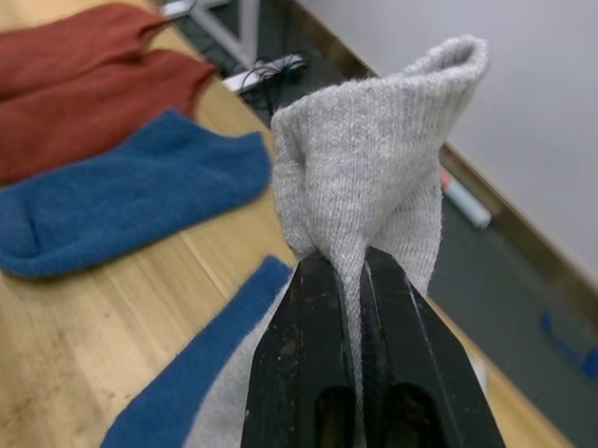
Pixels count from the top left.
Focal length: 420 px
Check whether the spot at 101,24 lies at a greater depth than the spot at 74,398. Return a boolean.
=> true
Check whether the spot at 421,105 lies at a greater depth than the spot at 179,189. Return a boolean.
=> false
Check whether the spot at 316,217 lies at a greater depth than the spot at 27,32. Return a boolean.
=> false
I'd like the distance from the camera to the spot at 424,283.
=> 4.2 inches
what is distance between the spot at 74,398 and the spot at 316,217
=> 7.9 inches
